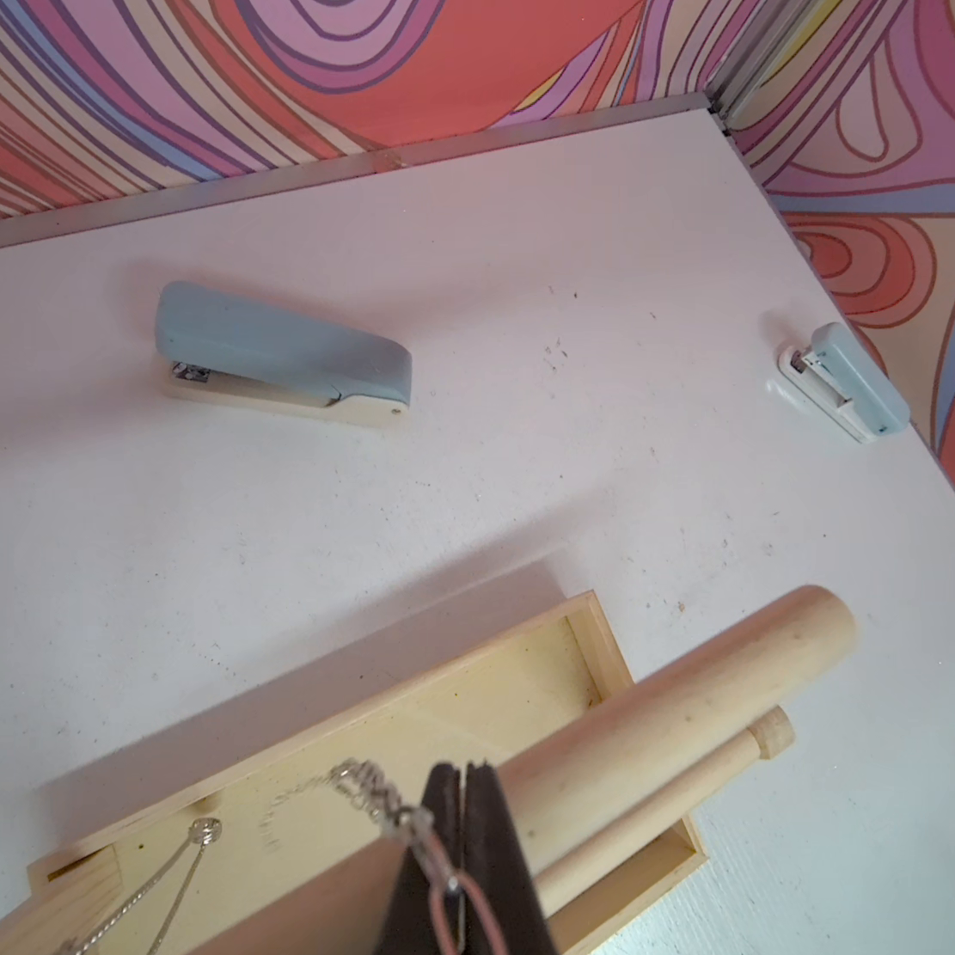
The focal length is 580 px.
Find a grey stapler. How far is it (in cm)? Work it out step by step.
Position in the image: (250, 354)
Endpoints: (156, 335), (410, 374)
Apparent size = √((410 - 156)² + (374 - 335)²) = 257 px
Physical size ≈ 14.3 cm
Distance = focal length · physical size / apparent size = 580 · 14.3 / 257 = 32.3 cm
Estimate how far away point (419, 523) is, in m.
0.378
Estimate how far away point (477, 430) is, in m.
0.412
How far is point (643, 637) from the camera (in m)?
0.396
